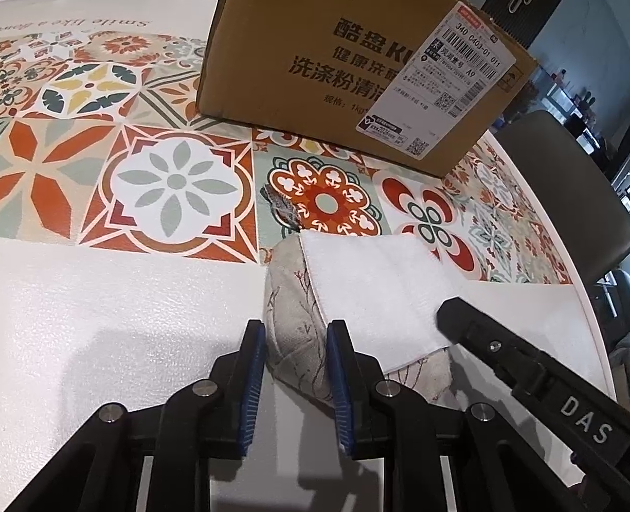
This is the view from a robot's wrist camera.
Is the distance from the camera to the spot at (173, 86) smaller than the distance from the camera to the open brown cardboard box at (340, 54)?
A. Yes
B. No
B
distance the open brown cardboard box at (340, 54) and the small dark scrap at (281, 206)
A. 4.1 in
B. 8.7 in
A
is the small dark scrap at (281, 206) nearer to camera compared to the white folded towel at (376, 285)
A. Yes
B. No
B
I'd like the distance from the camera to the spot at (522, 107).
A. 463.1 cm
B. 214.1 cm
B
